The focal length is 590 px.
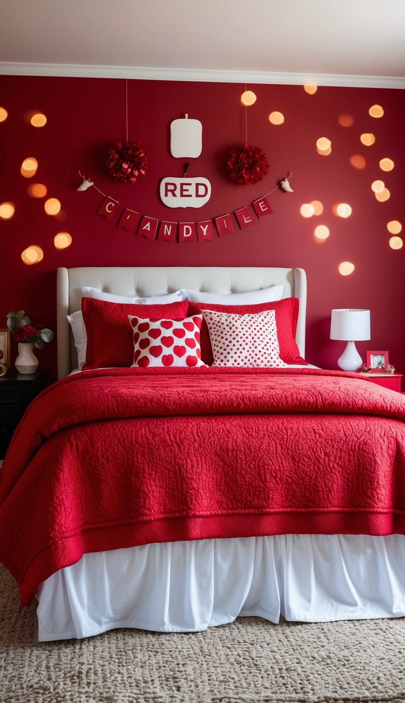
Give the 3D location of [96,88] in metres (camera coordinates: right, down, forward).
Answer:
(-0.70, -1.72, 3.86)

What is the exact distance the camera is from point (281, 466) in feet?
6.48

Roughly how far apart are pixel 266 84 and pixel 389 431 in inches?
112

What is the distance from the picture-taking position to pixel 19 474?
206 cm

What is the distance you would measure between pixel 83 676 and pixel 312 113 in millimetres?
3640

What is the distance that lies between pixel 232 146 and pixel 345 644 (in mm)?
3147

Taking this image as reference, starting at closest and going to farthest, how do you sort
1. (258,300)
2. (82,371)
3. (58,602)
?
(58,602)
(82,371)
(258,300)

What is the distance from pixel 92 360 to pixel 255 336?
945 mm

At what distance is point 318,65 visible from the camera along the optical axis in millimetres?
3814

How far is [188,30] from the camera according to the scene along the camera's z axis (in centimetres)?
329

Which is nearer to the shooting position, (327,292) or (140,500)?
(140,500)

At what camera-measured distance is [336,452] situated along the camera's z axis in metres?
2.01

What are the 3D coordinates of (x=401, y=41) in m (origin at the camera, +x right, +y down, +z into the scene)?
(1.16, -1.82, 3.45)

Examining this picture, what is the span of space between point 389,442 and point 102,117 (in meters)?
2.92

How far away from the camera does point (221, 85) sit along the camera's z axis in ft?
13.0

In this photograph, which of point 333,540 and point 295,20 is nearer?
point 333,540

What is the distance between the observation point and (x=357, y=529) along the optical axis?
199 centimetres

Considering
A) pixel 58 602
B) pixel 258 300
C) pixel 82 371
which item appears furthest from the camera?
pixel 258 300

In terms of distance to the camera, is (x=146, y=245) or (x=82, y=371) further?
(x=146, y=245)

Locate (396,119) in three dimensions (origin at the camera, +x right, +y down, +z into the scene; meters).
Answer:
(1.36, -1.62, 4.10)

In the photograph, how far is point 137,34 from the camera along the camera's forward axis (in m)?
3.34

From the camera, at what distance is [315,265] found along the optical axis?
4.11 m

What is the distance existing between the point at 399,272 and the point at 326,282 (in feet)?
1.78
